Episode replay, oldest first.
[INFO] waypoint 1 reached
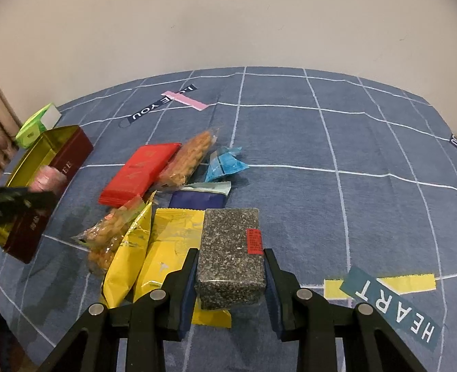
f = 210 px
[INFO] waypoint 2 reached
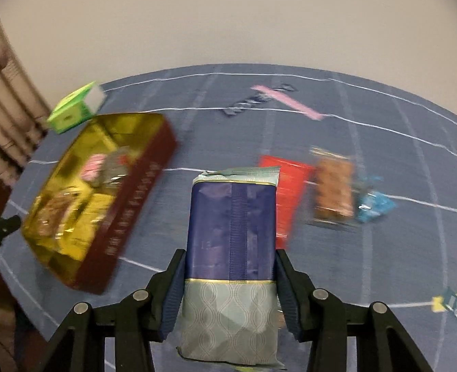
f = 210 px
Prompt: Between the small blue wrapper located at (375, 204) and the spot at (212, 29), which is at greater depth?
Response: I'd go with the spot at (212, 29).

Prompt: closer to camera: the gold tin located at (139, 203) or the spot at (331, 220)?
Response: Closer: the spot at (331, 220)

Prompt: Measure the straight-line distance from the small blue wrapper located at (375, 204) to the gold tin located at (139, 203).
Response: The distance is about 26.0 centimeters.

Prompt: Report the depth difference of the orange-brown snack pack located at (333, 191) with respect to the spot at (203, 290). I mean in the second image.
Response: It's 8.8 centimeters farther away.

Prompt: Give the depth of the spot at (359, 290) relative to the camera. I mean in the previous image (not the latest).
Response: It's about 13.6 centimeters away.

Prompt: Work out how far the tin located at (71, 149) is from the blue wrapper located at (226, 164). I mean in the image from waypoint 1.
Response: About 25.6 centimeters.

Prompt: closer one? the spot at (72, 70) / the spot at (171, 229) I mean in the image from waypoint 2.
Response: The spot at (171, 229) is in front.

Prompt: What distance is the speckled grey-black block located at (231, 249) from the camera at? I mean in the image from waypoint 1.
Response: About 10.6 centimeters.

